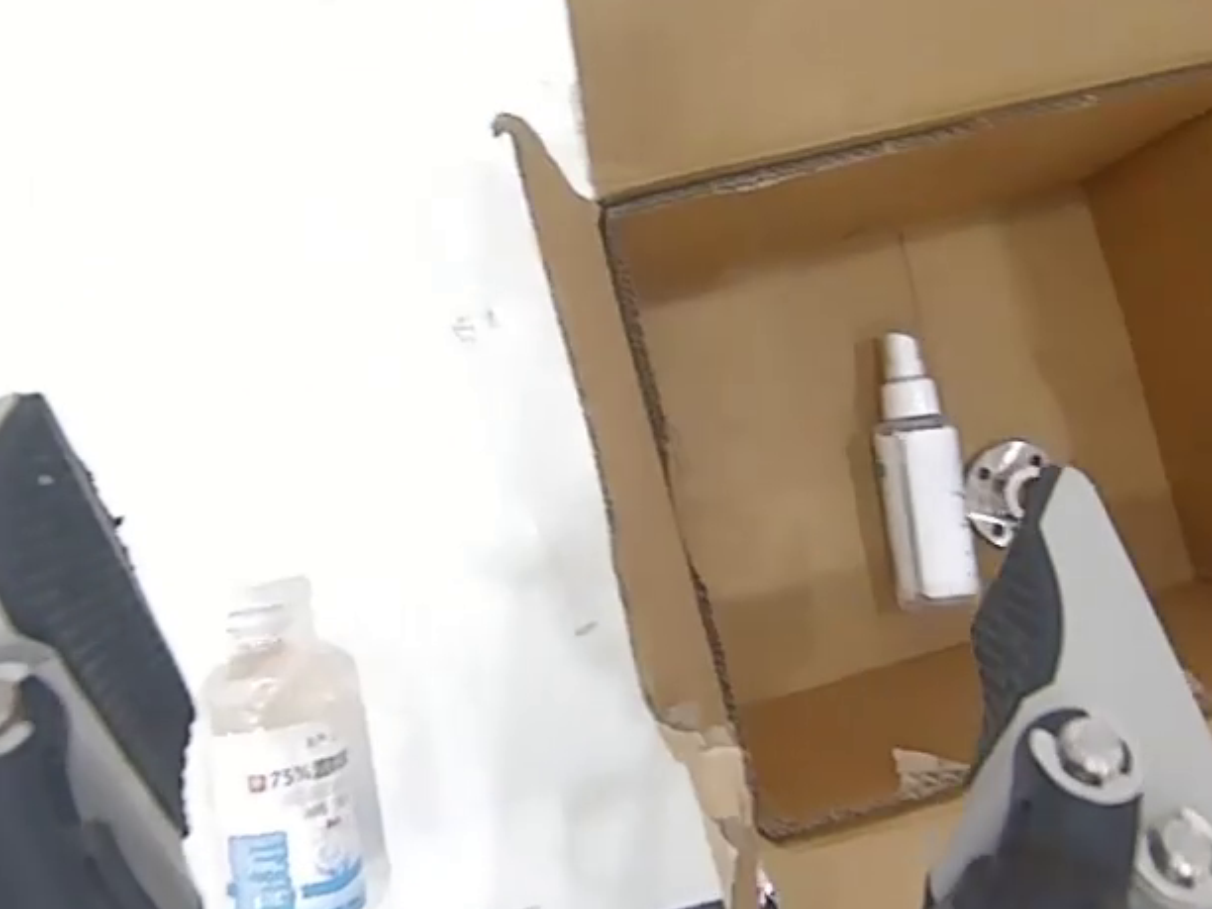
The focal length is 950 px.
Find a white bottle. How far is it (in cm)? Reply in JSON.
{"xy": [911, 444], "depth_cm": 39.4}
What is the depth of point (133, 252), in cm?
36.9
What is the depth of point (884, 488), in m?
0.412
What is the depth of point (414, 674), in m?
0.389
